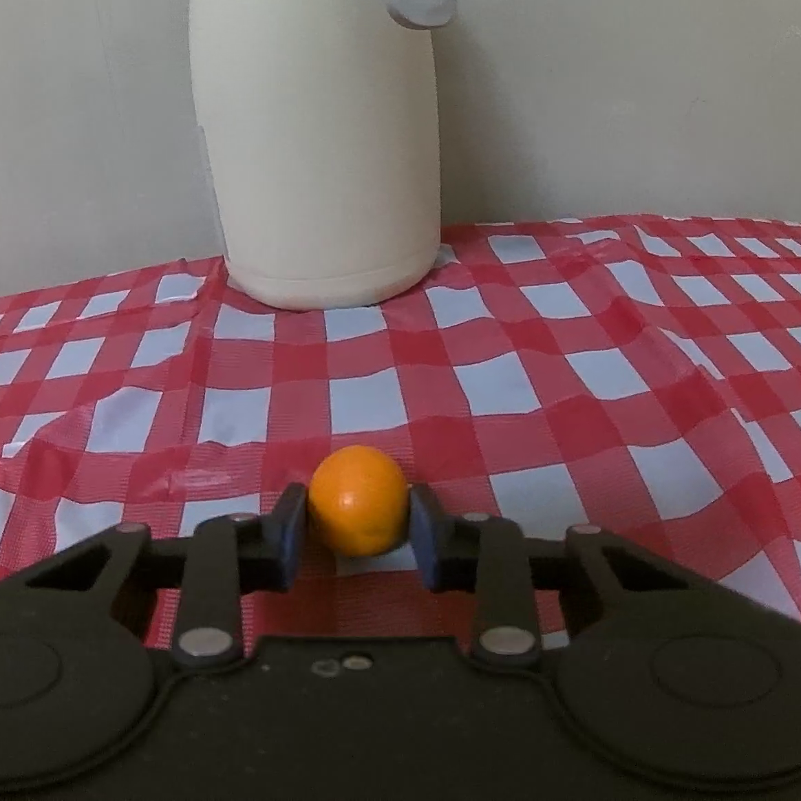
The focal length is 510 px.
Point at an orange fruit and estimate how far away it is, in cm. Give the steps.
Pixel: (357, 488)
Edge pixels: (358, 446), (358, 555)
Size in the image = 555 − 446 = 109 px
Real size ≈ 2.9 cm
Distance from the camera = focal length × real size ÷ size in the image = 510 × 2.9 ÷ 109 = 13.6 cm
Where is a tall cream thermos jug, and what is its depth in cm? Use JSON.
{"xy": [315, 7], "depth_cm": 17.3}
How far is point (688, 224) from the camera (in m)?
0.337
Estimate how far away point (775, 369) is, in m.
0.200
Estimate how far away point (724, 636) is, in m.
0.048
